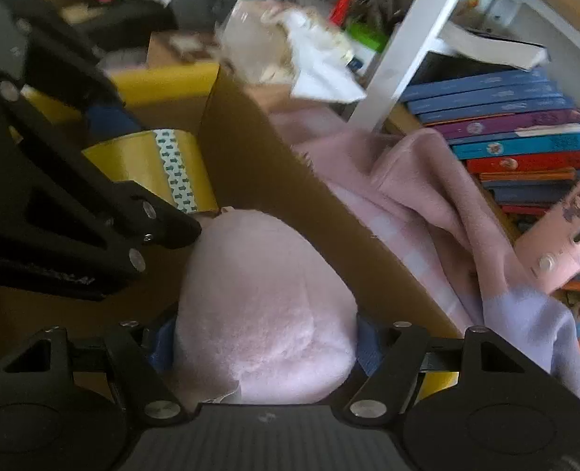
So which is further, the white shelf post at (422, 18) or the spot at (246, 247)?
the white shelf post at (422, 18)

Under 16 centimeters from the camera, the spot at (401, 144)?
no

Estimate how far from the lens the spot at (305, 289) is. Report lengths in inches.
approximately 4.3 inches

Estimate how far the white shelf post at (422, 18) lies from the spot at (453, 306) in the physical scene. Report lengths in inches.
approximately 12.7 inches

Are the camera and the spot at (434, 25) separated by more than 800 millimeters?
no

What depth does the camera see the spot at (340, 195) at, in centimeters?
approximately 36.4 centimeters

